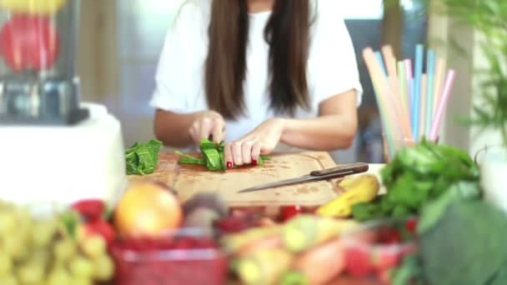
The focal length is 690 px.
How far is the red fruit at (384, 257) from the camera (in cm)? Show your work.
Opposite edges: (371, 255), (400, 255)
Actual size ≈ 2.9 cm
Size in the image = 400 - 371 = 29 px
Distance from the camera = focal length · actual size / size in the image = 690 · 2.9 / 29 = 69.0 cm
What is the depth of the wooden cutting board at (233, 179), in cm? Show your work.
Opposite edges: (129, 181), (336, 181)
Actual size ≈ 36.6 cm
Size in the image = 336 - 129 = 207 px
Distance from the camera = focal length · actual size / size in the image = 690 · 36.6 / 207 = 122.0 cm
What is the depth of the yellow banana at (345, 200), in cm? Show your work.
Opposite edges: (320, 215), (376, 177)
Actual size ≈ 8.8 cm
Size in the image = √((376 - 320)² + (215 - 177)²) = 68 px
Distance from the camera = focal length · actual size / size in the image = 690 · 8.8 / 68 = 89.3 cm
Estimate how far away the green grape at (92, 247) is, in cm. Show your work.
Opposite edges: (80, 246), (106, 246)
Actual size ≈ 2.4 cm
Size in the image = 106 - 80 = 26 px
Distance from the camera = focal length · actual size / size in the image = 690 · 2.4 / 26 = 63.7 cm
